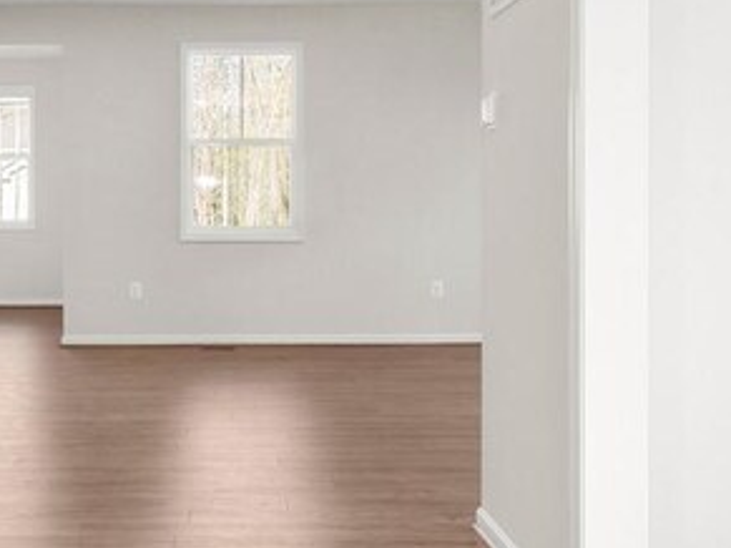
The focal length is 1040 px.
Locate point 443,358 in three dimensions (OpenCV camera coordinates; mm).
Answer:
(549, 609, 7861)

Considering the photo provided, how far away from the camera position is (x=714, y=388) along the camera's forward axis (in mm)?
3137

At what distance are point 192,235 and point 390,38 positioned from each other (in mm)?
2266

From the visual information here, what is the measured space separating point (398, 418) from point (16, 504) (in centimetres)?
236

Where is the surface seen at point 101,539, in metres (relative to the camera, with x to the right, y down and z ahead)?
(-0.90, 0.91, 3.54)

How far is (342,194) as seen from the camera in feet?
27.8

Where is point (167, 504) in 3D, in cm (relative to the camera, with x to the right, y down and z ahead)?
(-76, 88, 398)

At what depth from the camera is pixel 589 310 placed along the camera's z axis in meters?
2.75

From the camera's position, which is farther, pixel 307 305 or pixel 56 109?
pixel 56 109

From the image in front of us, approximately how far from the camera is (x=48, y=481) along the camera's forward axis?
167 inches

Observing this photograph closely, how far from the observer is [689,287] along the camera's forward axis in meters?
3.10

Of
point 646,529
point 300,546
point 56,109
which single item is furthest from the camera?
point 56,109

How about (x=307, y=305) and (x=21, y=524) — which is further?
(x=307, y=305)

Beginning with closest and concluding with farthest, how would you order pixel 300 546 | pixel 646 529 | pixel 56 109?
pixel 646 529
pixel 300 546
pixel 56 109

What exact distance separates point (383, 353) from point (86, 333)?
2341 mm

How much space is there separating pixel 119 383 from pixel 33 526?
293cm

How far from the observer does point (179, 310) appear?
8278 millimetres

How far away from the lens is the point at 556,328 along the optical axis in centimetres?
295

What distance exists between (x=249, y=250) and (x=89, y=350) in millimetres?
1506

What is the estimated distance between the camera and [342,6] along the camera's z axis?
330 inches

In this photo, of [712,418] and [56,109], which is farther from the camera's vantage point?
[56,109]

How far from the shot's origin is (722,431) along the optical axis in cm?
315

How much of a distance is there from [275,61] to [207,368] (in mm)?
2703
